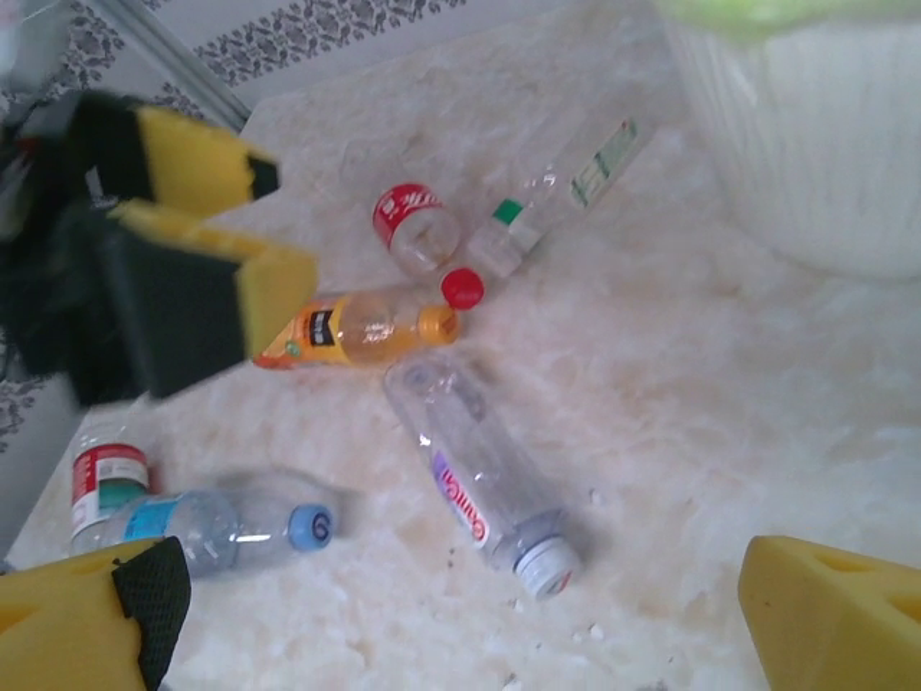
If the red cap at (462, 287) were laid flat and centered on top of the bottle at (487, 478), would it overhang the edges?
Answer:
no
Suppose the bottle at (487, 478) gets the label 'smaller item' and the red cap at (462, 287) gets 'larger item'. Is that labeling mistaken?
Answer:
yes
